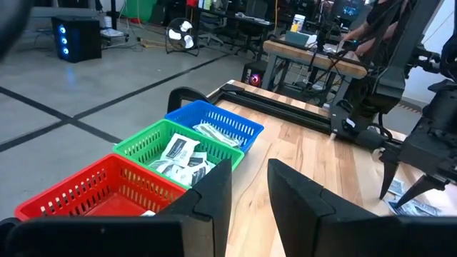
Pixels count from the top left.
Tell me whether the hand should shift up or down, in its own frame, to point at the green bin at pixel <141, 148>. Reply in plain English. For pointing at the green bin at pixel <141, 148>, the required vertical shift in gripper coordinates is down.
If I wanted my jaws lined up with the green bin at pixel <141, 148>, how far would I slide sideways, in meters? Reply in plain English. To be in line with the green bin at pixel <141, 148>, the fingertips should slide 0.145 m left.
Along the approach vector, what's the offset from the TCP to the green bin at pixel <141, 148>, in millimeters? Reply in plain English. Along the gripper's pointing direction, the green bin at pixel <141, 148> lies ahead of the fingertips by 223 mm.
